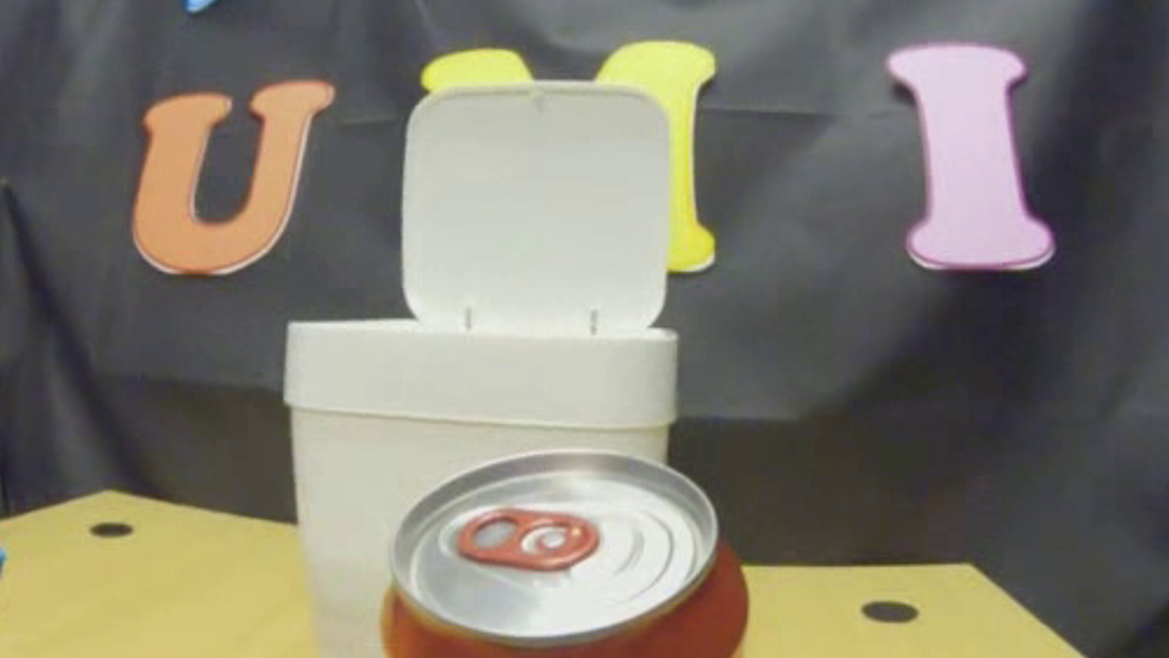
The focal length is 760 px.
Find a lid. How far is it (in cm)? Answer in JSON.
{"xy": [544, 153], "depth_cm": 49.9}
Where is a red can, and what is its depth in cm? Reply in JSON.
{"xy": [563, 609], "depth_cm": 10.2}
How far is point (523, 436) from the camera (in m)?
0.33
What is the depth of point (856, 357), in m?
0.74
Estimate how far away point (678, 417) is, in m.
0.78
